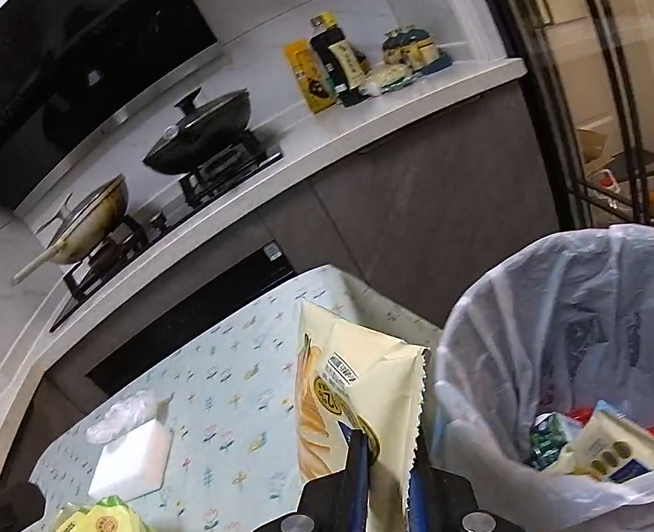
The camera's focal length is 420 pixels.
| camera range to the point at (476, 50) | 0.869 m |
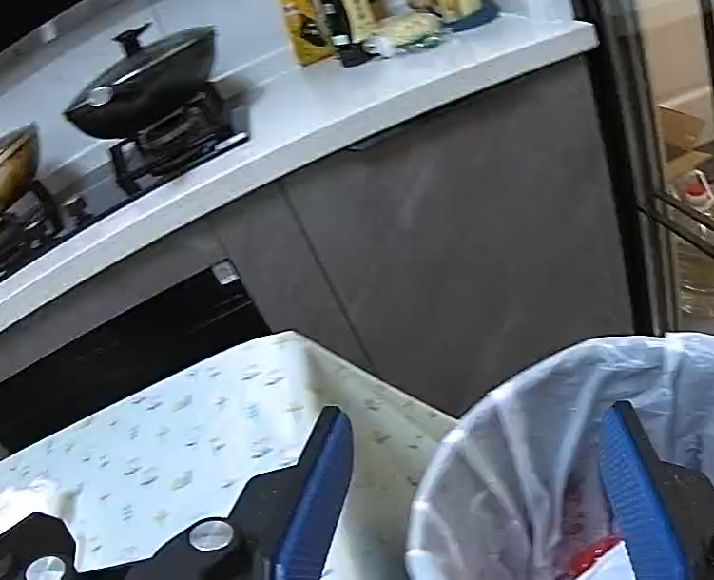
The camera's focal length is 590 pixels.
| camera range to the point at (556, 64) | 0.831 m |
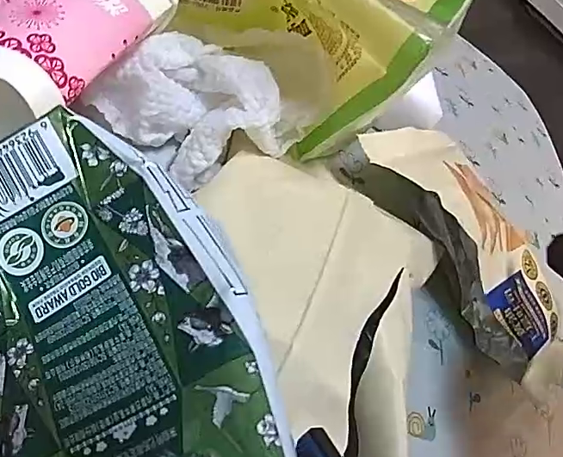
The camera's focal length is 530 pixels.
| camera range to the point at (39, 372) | 0.099 m |
